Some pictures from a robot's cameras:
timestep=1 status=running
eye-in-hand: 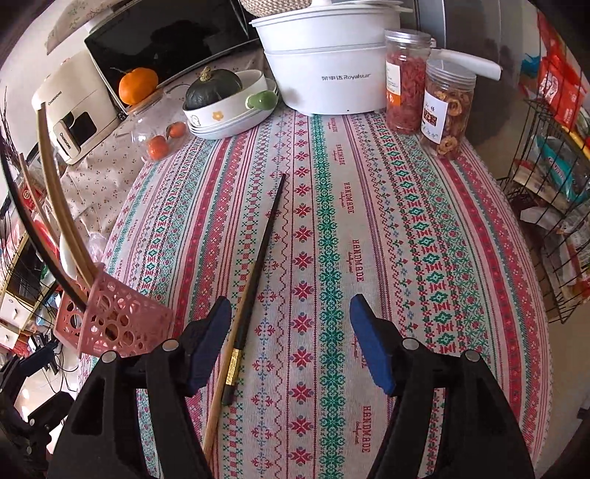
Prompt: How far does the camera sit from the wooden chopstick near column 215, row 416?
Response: ~5.5in

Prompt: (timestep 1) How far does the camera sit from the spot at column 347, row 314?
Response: ~6.7in

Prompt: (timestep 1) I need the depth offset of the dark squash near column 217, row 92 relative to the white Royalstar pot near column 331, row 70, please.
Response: ~2.2in

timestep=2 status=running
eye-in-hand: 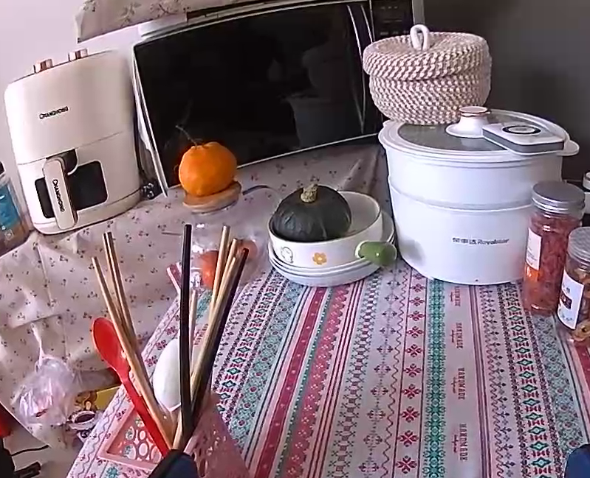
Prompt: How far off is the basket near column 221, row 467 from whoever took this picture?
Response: ~12.5in

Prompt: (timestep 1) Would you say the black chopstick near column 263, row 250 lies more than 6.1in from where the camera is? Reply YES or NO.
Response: YES

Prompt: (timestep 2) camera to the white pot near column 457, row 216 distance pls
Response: ~19.0in

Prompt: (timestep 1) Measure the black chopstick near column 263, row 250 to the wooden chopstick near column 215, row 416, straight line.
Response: ~6.3in

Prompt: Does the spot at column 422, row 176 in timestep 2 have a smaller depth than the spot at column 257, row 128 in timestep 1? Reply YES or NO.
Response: NO

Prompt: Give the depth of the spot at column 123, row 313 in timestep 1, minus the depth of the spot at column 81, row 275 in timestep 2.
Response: -23.9in

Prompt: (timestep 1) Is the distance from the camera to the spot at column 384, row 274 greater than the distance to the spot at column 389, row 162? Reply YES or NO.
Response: NO

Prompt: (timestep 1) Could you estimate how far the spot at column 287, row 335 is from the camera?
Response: ~6.8in

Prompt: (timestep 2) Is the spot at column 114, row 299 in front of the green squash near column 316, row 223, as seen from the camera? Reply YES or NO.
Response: YES

